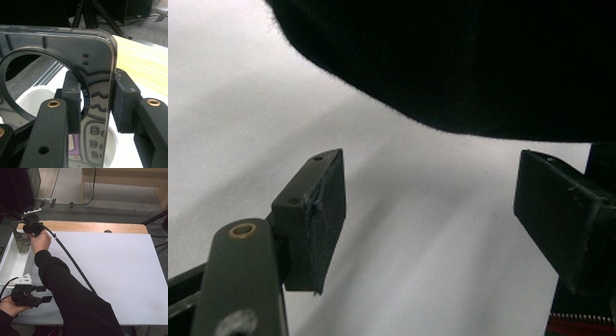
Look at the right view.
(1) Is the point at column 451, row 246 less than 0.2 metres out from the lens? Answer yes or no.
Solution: Yes.
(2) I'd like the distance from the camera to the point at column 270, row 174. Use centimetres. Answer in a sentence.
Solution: The estimated depth of the point at column 270, row 174 from the camera is 15.6 centimetres.
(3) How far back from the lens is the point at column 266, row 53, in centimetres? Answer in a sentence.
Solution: The depth of the point at column 266, row 53 is 19.8 centimetres.
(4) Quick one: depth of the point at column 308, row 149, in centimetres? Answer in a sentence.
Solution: The camera is separated from the point at column 308, row 149 by 17.1 centimetres.
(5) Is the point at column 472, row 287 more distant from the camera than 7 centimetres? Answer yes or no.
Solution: Yes.
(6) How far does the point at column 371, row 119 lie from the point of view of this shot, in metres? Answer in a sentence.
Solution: Relative to the camera, the point at column 371, row 119 sits at a depth of 0.198 metres.
